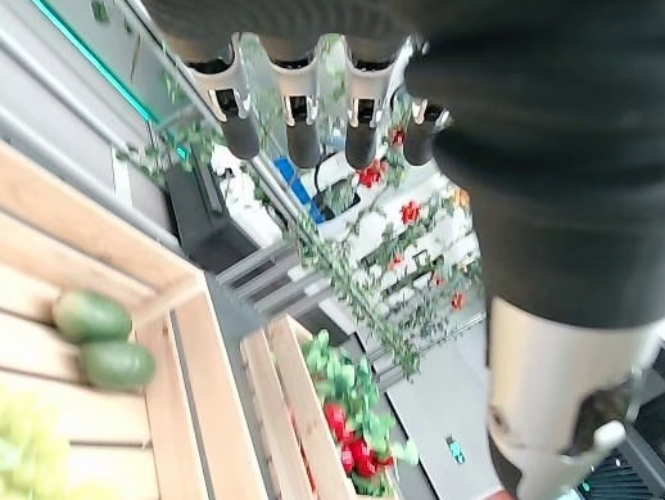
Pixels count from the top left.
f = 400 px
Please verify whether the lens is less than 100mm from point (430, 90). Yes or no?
yes
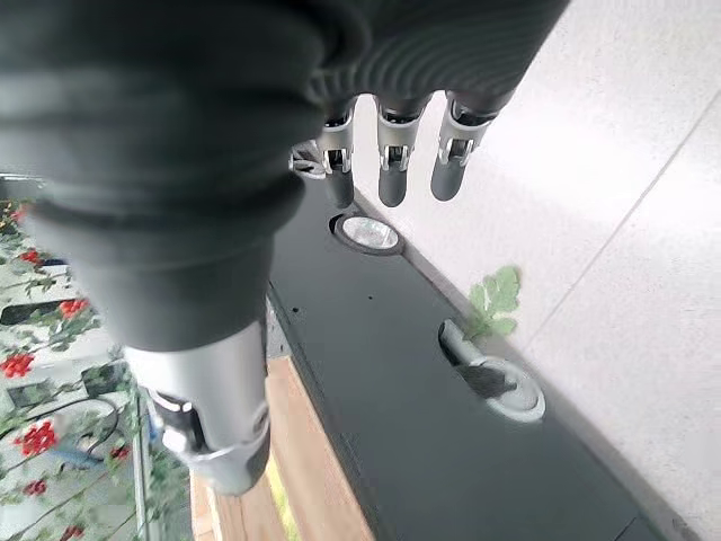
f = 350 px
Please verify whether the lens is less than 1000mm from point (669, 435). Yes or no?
yes
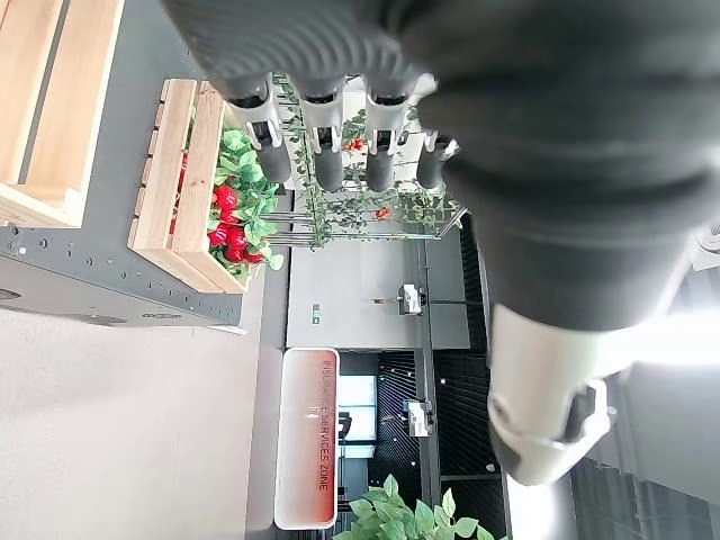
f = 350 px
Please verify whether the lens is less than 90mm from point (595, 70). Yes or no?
yes
